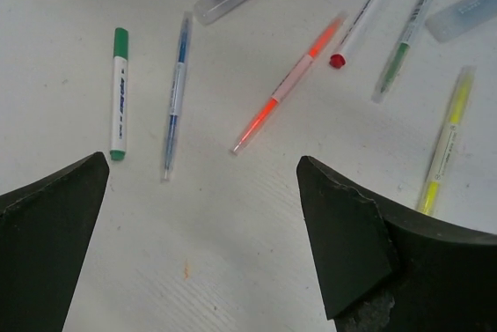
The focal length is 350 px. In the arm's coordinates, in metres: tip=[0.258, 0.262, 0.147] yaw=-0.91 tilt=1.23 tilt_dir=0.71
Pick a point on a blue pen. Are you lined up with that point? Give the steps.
Blue pen: at (177, 93)
Going straight down, the gripper lands at: (230, 201)
Offset right in the image ≈ -0.044 m
Offset up in the image ≈ 0.089 m
Image right, in the arm's axes = (cos(yaw), sin(yaw)) = (cos(-0.91), sin(-0.91)) = (0.614, -0.790)
Image up, in the arm's axes = (-sin(yaw), cos(yaw)) = (0.790, 0.614)
Move = offset right × image right + offset up × image up = -0.044 × (0.614, -0.790) + 0.089 × (0.790, 0.614) = (0.043, 0.089) m
Target = tip + move = (0.258, 0.262) + (0.043, 0.089) = (0.301, 0.351) m
Distance to move = √(0.043² + 0.089²) = 0.099 m
Lined up (within 0.02 m)? 0.099 ≥ 0.02, so no
